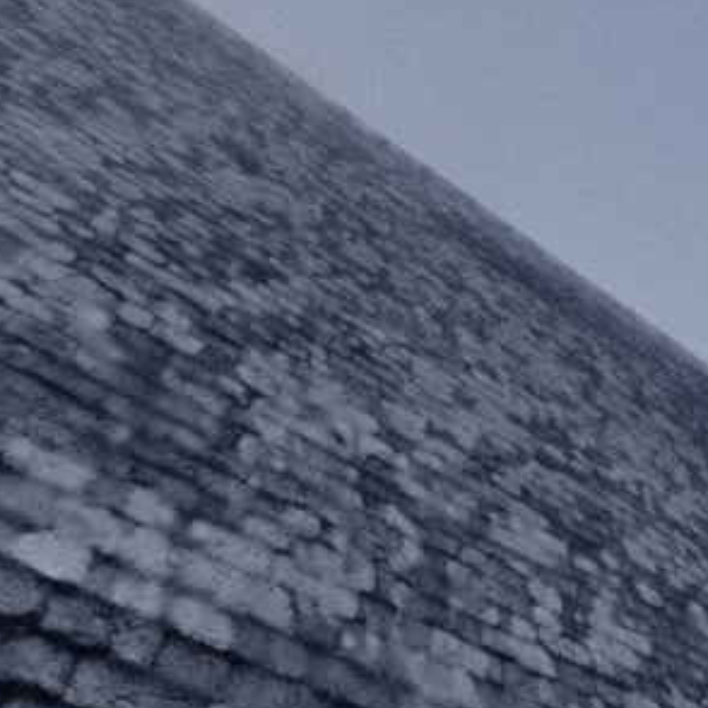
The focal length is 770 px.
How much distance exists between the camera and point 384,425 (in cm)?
522

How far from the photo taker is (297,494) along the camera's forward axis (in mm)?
4263

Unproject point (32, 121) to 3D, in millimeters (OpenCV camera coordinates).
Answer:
(-2153, -1543, 5443)

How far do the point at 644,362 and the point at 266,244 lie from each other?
5668mm

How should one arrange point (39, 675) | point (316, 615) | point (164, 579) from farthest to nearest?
1. point (316, 615)
2. point (164, 579)
3. point (39, 675)

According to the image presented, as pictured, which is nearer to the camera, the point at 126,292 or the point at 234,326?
the point at 126,292

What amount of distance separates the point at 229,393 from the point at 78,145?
89.4 inches

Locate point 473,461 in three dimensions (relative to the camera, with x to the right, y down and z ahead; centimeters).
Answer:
(88, 80, 555)

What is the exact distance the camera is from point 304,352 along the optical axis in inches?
208

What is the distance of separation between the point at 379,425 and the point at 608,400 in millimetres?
3608

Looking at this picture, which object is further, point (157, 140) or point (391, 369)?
point (157, 140)

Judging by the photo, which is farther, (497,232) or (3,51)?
(497,232)

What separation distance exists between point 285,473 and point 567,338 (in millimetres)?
5106

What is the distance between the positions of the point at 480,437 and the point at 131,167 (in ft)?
10.6

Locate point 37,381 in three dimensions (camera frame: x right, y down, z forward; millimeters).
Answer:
(-1525, 149, 3806)

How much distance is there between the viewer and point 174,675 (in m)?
3.10

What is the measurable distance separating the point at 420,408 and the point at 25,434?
2882mm

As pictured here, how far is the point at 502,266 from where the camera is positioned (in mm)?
9107

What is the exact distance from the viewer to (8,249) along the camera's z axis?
14.3 feet

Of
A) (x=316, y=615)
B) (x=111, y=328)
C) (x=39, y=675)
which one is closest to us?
(x=39, y=675)

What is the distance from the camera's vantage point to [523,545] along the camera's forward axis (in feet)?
16.9

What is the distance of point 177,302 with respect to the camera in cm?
487

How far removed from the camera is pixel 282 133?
812 cm
